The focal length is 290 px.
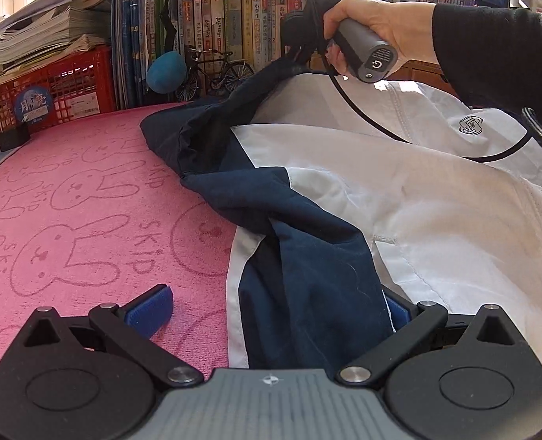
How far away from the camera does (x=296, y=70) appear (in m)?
0.305

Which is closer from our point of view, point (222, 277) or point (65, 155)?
point (222, 277)

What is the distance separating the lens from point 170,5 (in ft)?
1.334

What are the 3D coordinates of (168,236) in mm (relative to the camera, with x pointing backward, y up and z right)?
(-194, -11, -70)

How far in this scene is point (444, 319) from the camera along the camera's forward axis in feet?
0.267

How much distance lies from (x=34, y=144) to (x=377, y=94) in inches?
21.22

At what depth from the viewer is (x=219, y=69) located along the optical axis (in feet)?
1.654

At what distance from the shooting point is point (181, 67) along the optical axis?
0.450 meters

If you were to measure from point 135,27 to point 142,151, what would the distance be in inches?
11.13

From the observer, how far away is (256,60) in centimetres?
52.4

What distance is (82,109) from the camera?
0.438 metres

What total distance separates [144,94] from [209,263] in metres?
0.437

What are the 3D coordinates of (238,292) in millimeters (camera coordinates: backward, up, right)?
(-140, -35, -16)

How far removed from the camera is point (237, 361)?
0.394 ft

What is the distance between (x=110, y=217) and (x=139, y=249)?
5.4cm

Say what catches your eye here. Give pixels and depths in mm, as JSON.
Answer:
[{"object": "pink mat", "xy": [75, 199], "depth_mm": 233}]

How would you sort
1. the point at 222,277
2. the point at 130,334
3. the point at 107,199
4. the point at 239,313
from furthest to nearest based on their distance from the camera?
1. the point at 107,199
2. the point at 222,277
3. the point at 239,313
4. the point at 130,334

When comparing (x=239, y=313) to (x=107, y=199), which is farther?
(x=107, y=199)
